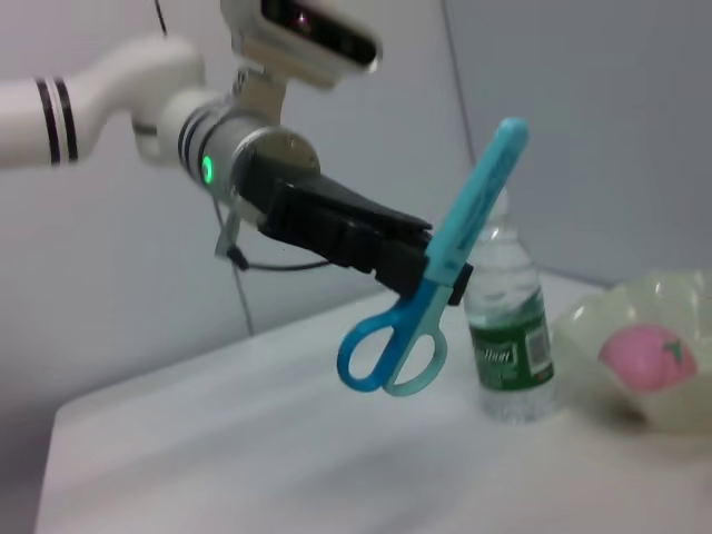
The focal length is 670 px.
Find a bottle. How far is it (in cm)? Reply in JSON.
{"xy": [503, 295], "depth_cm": 49.9}
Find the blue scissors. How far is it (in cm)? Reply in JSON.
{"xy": [414, 317], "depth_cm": 34.0}
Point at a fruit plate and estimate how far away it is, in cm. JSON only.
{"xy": [673, 300], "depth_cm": 58.7}
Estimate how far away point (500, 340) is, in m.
0.508
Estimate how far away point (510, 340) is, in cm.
50.5
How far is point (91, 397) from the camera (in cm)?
80.6
